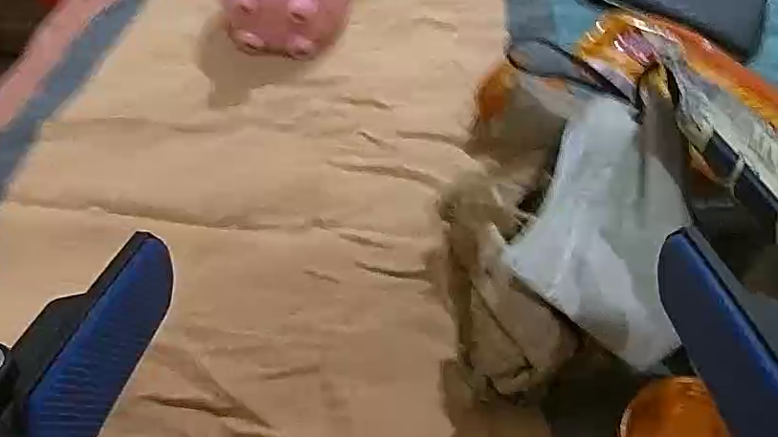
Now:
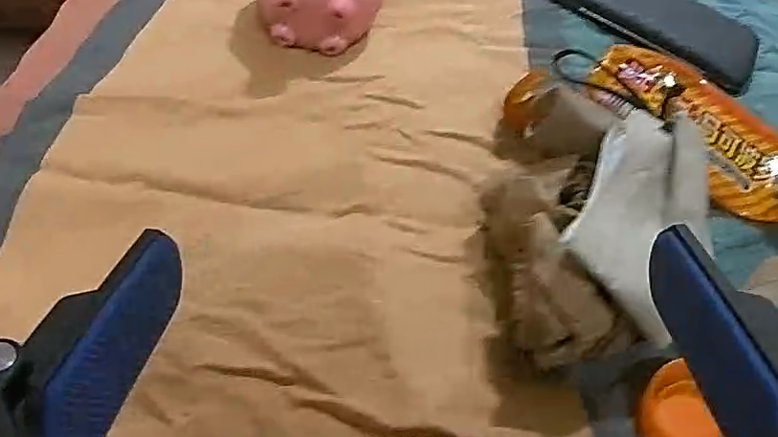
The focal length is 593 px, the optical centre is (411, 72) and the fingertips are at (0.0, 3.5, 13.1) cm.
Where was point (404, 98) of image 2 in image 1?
[372, 99]
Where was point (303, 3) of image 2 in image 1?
[262, 7]
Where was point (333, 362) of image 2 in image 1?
[276, 392]
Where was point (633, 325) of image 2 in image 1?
[600, 345]
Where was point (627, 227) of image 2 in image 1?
[591, 231]
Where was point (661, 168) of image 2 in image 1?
[631, 161]
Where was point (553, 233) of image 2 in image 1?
[501, 247]
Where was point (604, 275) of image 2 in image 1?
[559, 291]
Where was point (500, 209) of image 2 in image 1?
[458, 218]
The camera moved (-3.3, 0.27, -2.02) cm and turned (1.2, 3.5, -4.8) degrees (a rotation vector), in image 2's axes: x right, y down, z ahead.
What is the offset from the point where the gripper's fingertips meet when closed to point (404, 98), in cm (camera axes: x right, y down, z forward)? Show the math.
Match in image 1: (372, 99)
Lens distortion: small
Without the rotation = (372, 99) rotated by (-1.2, -3.5, 4.8) degrees = (333, 107)
Disparity in x = 333 - 404 = -71 px
Pixels from centre = 333 - 411 = -78 px
Depth = (focal length * move right - pixels from centre * move ahead) / disparity = (593 * (-3.3) - (-78) * (-2.02)) / (-71) = (-1956.9 - 157.56) / (-71) = -2114.46 / (-71) = 29.8 cm
Right of the camera = (x - centre x) * depth / focal length = (404 - 411) * 29.8 / 593 = -0.4 cm
Down from the camera = (y - centre y) * depth / focal length = (98 - 72) * 29.8 / 593 = 1.3 cm
From the fingertips = (right, down, depth) - fingertips = (-0.4, 1.3, 29.8) - (0.0, 3.5, 13.1) = (-0.4, -2.2, 16.7) cm
Between the fingers? no
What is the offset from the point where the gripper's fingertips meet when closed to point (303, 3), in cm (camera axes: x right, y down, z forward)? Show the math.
Match in image 1: (262, 7)
Lens distortion: small
Without the rotation = (262, 7) rotated by (-1.2, -3.5, 4.8) degrees = (229, 5)
Disparity in x = 229 - 303 = -74 px
Pixels from centre = 229 - 411 = -182 px
Depth = (focal length * move right - pixels from centre * move ahead) / disparity = (593 * (-3.3) - (-182) * (-2.02)) / (-74) = (-1956.9 - 367.64) / (-74) = -2324.54 / (-74) = 31.4 cm
Right of the camera = (x - centre x) * depth / focal length = (303 - 411) * 31.4 / 593 = -5.7 cm
Down from the camera = (y - centre y) * depth / focal length = (3 - 72) * 31.4 / 593 = -3.7 cm
From the fingertips = (right, down, depth) - fingertips = (-5.7, -3.7, 31.4) - (0.0, 3.5, 13.1) = (-5.7, -7.2, 18.3) cm
Between the fingers? no
